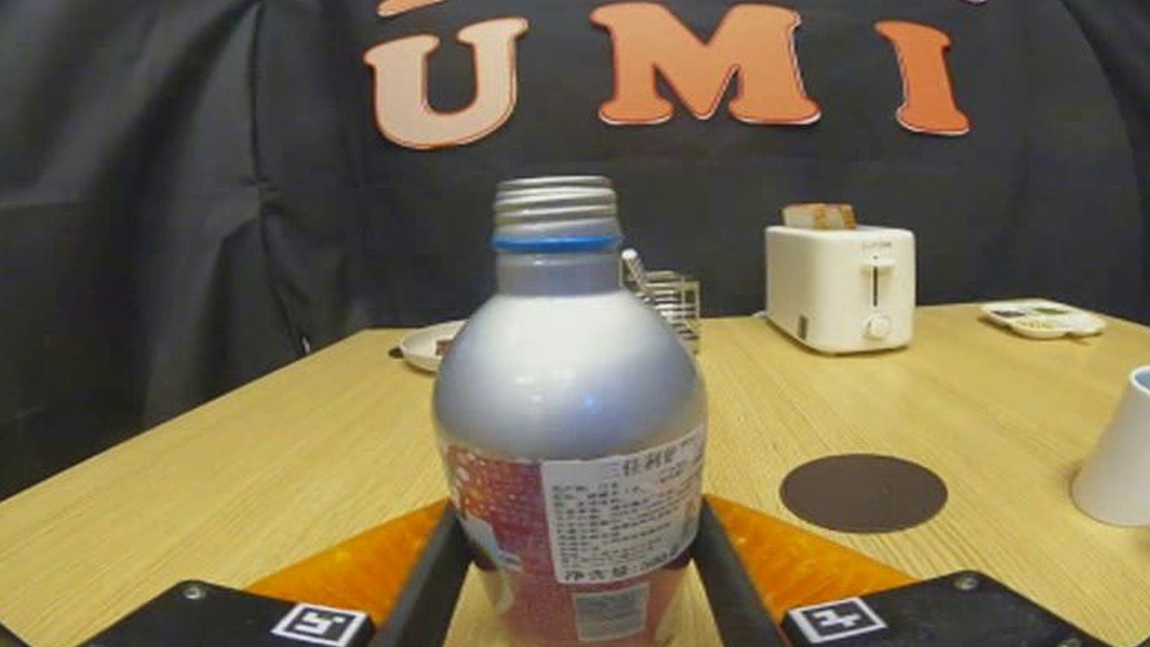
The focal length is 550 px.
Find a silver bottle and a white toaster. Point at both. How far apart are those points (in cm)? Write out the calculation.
Silver bottle: at (568, 396), depth ~ 10.5 cm
White toaster: at (841, 271), depth ~ 53.4 cm
Difference in the image plane ~ 30.9 cm
Depth difference = 53.4 - 10.5 = 42.9 cm
Distance = sqrt(difference in the image plane**2 + depth difference**2) = sqrt(30.9**2 + 42.9**2) = 52.9 cm
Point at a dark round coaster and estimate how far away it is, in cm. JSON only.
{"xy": [856, 491], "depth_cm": 27.0}
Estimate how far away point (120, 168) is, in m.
0.78
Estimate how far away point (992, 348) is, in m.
0.48
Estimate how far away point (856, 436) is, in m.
0.35
